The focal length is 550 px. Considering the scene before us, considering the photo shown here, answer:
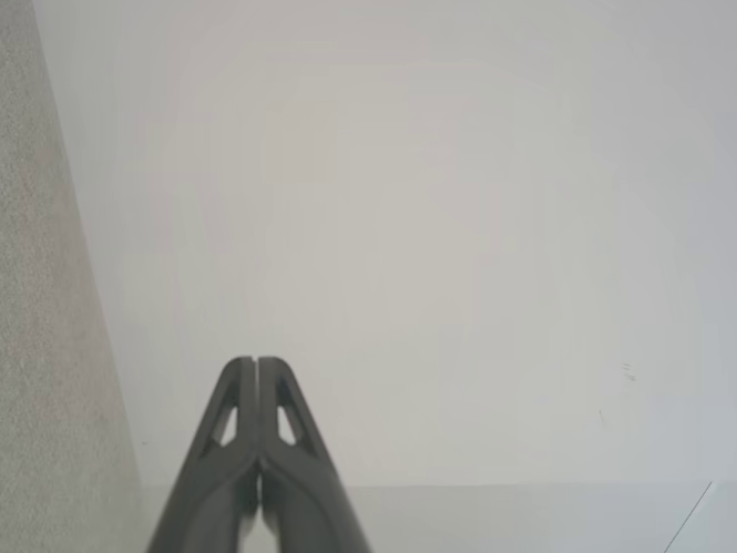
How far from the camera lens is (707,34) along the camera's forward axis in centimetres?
48.9

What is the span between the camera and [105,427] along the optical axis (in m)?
0.411

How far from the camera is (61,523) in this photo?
306 millimetres

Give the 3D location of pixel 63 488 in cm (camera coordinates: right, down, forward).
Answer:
(-18.9, 13.4, 31.0)

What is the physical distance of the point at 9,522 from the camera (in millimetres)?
240

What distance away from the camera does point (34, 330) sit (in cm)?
27.3

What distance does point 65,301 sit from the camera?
32.6cm

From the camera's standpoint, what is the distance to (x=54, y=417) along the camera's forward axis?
0.974 feet

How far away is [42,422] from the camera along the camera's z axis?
0.280 metres

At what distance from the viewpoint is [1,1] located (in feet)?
0.824
